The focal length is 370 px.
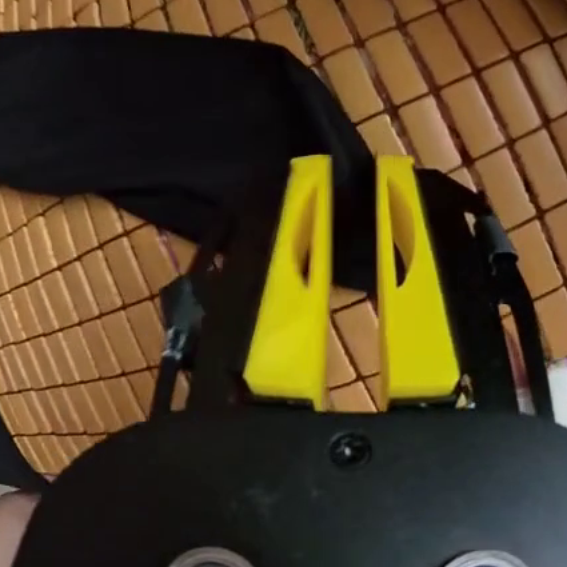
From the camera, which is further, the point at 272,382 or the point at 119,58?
the point at 119,58

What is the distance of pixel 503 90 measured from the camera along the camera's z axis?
0.490ft

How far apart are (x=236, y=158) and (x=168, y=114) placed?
0.052 metres

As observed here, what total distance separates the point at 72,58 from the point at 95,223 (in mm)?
117

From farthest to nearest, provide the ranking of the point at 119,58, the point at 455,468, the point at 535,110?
the point at 119,58 > the point at 535,110 > the point at 455,468

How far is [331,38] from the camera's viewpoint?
6.65 inches

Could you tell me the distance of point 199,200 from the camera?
0.674 feet

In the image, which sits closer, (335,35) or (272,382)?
(272,382)

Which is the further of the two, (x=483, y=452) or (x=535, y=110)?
(x=535, y=110)

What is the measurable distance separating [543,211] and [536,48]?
88 millimetres

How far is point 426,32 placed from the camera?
6.04 inches

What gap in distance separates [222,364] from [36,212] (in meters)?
0.275

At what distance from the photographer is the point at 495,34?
14.1cm

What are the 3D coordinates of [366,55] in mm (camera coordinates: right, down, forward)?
(42, -118, 167)

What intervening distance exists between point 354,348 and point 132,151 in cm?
17.4

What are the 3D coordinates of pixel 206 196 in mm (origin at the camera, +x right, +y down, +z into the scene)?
(-43, -46, 202)

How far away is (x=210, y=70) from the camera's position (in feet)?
0.605

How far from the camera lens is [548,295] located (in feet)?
0.554

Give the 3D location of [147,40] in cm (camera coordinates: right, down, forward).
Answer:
(-9.2, -14.1, 19.3)

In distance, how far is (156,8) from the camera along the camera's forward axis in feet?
0.644

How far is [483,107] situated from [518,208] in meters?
0.056

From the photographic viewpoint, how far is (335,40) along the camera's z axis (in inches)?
6.64

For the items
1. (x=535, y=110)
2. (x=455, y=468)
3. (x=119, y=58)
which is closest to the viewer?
(x=455, y=468)
